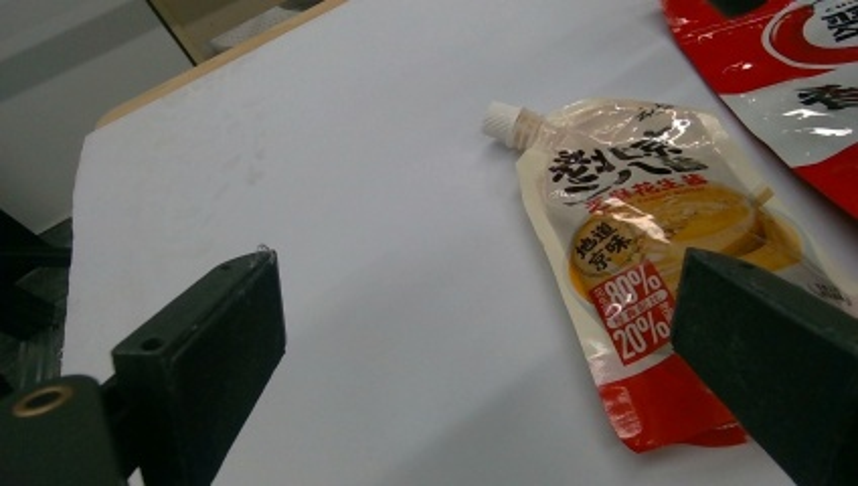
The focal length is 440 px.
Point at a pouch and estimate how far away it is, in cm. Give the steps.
Position in the image: (626, 252)
Endpoints: (562, 297), (782, 203)
Apparent size = √((782 − 562)² + (297 − 203)²) = 239 px
True size ≈ 9.1 cm
Distance = focal length × true size ÷ apparent size = 440 × 9.1 ÷ 239 = 16.8 cm
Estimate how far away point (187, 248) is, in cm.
24.5
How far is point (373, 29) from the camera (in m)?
0.353
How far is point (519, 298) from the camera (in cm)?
17.3
